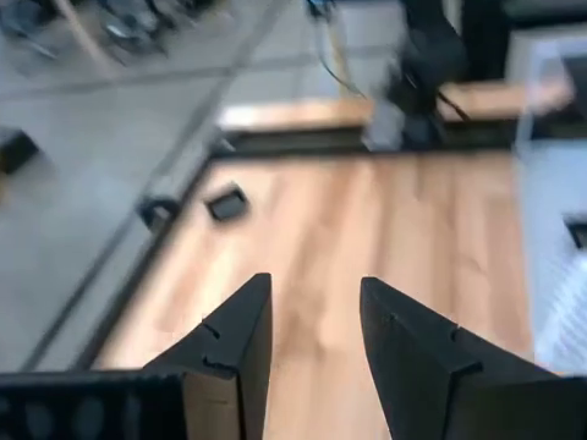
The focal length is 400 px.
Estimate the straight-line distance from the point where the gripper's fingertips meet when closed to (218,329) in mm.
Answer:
43

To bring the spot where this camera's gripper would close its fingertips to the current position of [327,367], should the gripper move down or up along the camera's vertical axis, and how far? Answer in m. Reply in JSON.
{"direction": "down", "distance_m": 0.135}

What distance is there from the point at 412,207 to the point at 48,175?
2791 millimetres

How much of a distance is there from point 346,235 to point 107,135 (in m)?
2.756

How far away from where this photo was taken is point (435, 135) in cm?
60.1

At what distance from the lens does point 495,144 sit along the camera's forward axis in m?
0.570

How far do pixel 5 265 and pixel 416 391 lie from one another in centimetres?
255.6

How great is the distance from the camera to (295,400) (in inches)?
15.75

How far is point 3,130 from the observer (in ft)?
9.193

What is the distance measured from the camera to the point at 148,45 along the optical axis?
368.7 cm

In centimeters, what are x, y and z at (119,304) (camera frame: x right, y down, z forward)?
(-23.8, 11.6, 53.1)

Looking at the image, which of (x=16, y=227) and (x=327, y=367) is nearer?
(x=327, y=367)

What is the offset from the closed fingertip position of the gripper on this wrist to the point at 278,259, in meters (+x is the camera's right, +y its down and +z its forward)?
(-0.028, 0.034, 0.424)

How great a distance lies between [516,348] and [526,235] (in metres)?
0.147

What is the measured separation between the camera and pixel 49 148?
2.894 meters

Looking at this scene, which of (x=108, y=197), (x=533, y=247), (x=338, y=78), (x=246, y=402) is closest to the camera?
(x=246, y=402)

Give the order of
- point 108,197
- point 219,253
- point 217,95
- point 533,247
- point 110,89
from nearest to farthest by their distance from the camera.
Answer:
point 533,247, point 219,253, point 108,197, point 217,95, point 110,89

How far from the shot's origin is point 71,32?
463.6 cm

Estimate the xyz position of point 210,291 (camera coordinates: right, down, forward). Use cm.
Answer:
(-11.0, 9.5, 52.3)

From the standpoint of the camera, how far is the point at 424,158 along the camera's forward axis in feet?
1.977

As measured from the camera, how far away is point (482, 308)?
42.0 cm

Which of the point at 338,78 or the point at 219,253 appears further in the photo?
the point at 338,78

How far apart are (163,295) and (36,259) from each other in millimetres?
1927

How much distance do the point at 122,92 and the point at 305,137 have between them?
3079mm

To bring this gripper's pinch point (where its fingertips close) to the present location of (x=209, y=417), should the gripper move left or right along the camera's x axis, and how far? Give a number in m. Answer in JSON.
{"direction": "left", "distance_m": 0.017}

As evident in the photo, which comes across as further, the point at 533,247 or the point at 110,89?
the point at 110,89

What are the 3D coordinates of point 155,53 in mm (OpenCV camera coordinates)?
(-1299, -1572, 3693)
